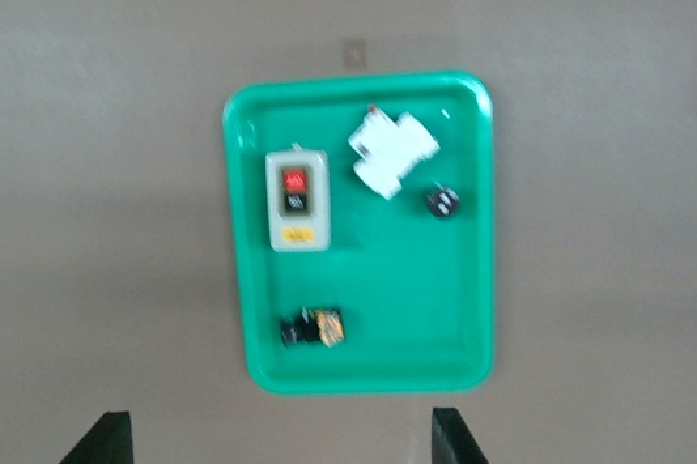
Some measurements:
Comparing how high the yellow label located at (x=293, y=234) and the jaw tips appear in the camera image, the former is higher.
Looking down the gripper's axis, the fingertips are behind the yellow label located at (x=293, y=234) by 13 inches.
